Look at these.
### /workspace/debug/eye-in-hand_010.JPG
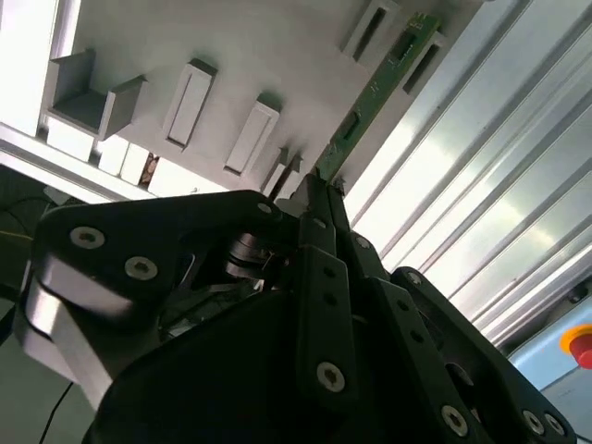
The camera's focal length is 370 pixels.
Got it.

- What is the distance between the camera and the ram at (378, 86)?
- The camera is 16.0 centimeters from the ram at (378, 86).
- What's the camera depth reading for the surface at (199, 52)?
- 22.8 centimeters from the camera.
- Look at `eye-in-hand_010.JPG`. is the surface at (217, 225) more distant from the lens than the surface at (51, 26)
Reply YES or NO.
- NO
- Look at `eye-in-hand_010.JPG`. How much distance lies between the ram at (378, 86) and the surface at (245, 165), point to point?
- Looks like 12.2 centimeters.
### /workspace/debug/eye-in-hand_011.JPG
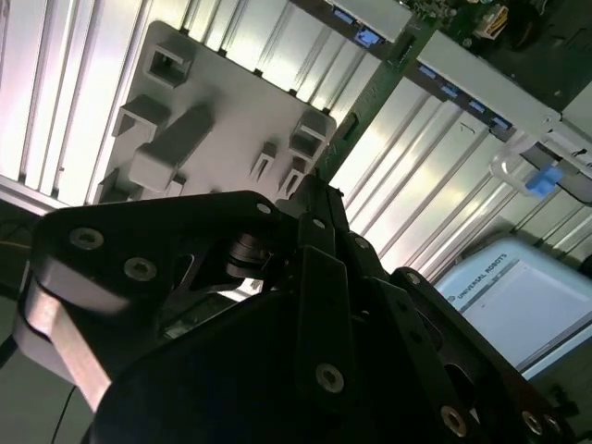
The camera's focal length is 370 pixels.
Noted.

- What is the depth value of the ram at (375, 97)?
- About 16.2 centimeters from the camera.
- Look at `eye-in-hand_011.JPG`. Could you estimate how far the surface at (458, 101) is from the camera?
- Maybe 36.4 centimeters.
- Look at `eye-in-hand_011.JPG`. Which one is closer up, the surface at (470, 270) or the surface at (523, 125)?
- The surface at (523, 125) is closest.
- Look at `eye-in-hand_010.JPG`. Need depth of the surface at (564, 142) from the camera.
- It's roughly 25.4 centimeters from the lens.
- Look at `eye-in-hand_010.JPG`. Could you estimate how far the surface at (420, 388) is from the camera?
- Somewhere near 7.0 centimeters.
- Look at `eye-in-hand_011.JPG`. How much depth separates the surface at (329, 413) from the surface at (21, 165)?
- By about 37.6 centimeters.
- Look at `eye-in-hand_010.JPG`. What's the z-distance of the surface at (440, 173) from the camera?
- The depth is 27.1 centimeters.
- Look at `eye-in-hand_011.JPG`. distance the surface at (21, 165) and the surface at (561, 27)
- Straight line: 55.0 centimeters.
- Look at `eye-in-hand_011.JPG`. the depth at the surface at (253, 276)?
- I'd say 11.5 centimeters.
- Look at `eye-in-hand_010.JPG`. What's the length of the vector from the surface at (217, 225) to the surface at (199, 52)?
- About 17.1 centimeters apart.
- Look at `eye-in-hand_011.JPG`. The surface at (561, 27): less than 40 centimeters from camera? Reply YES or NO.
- YES
